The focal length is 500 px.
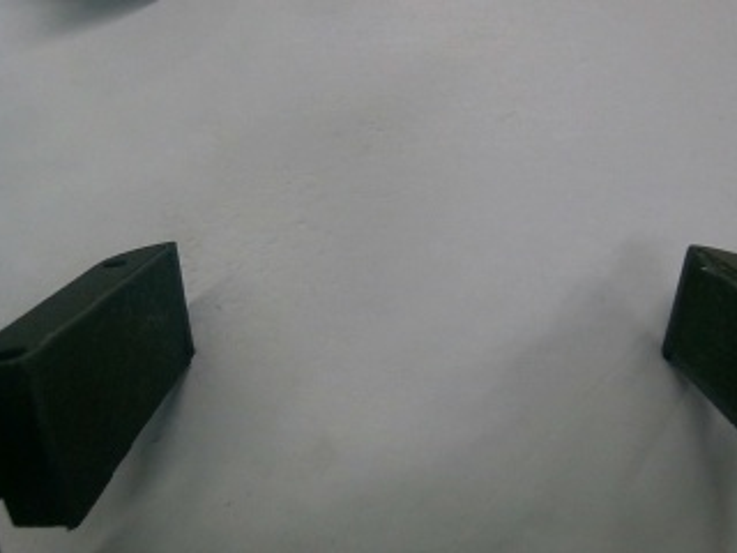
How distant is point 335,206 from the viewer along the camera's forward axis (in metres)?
0.112

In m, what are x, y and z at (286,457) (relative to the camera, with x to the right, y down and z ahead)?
(-0.015, 0.033, 0.091)

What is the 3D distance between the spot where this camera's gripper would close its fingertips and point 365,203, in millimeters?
25

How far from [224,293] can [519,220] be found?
6.5 cm

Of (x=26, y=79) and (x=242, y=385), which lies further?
(x=26, y=79)

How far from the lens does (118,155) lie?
11.8 cm

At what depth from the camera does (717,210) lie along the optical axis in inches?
4.29

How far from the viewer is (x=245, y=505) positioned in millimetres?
88

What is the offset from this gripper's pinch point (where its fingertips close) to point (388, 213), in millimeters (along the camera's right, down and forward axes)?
(-12, -16, 0)

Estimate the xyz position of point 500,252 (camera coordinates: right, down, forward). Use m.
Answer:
(0.029, -0.005, 0.106)

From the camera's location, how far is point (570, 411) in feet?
0.303

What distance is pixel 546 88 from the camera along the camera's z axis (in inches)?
4.88

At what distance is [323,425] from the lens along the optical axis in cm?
9.3

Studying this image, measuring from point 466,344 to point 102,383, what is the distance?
0.062m

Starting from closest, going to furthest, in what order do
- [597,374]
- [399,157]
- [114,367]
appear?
[114,367] < [597,374] < [399,157]

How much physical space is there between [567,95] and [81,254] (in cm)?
11.9

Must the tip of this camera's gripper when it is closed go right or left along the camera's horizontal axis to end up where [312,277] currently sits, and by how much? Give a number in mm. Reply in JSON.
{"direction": "left", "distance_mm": 28}

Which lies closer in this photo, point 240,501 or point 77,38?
point 240,501

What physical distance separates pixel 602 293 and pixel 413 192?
4.6 cm

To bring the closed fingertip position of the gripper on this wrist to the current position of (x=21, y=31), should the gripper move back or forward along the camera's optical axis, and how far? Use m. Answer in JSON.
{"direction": "forward", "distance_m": 0.023}

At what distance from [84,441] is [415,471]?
53mm

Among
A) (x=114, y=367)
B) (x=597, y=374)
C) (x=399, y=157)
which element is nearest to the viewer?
(x=114, y=367)

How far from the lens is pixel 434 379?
9.6 centimetres

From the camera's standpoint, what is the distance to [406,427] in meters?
0.092

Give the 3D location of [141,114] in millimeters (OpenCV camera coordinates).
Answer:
(-54, -39, 123)

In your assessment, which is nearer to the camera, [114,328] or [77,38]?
[114,328]

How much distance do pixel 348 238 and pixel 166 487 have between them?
0.058 meters
